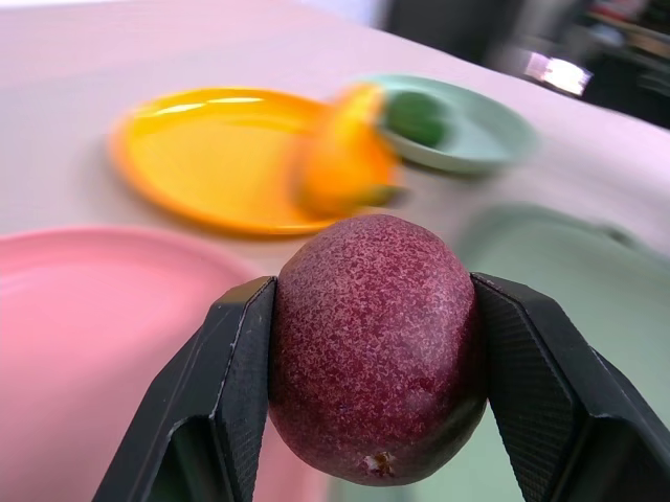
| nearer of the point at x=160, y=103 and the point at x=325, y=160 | The point at x=325, y=160. |
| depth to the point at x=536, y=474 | 68 millimetres. |
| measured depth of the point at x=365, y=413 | 77 millimetres. |
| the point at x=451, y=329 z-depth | 84 millimetres. |
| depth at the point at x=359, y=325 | 81 millimetres. |
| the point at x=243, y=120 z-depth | 357 millimetres. |
